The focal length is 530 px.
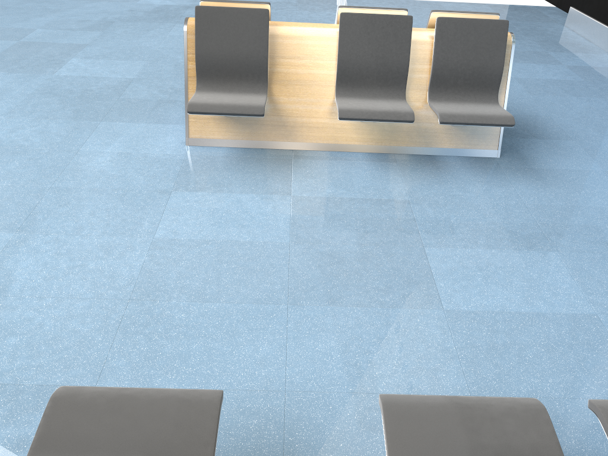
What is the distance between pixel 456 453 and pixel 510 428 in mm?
187

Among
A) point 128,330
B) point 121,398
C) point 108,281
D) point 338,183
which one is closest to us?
point 121,398

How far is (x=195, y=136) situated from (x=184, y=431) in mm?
2644

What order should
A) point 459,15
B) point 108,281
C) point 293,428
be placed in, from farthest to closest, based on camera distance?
point 459,15 > point 108,281 > point 293,428

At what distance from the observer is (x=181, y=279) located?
2.58m

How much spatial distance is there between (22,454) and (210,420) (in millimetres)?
804

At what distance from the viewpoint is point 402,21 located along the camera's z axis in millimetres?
3532

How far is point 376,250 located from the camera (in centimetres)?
285

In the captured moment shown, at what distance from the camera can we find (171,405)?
4.98 ft

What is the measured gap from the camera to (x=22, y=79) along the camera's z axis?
470 cm

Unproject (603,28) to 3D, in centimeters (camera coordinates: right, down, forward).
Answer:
(363, -242, 639)

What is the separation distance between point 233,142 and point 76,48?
282 cm

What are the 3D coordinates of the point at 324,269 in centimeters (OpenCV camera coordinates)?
(10, 21, 270)

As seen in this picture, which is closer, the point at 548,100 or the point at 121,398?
the point at 121,398

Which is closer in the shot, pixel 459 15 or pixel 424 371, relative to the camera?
pixel 424 371

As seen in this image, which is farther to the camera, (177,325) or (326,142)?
(326,142)

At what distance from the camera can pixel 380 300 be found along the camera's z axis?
2.53m

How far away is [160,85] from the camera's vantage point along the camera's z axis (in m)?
4.72

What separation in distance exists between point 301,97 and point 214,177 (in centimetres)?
86

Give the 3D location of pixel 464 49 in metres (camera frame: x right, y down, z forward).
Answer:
(1.09, -1.21, 3.58)

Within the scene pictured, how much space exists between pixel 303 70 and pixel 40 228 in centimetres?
197

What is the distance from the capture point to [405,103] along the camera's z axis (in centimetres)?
359

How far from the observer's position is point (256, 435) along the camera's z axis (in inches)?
75.1
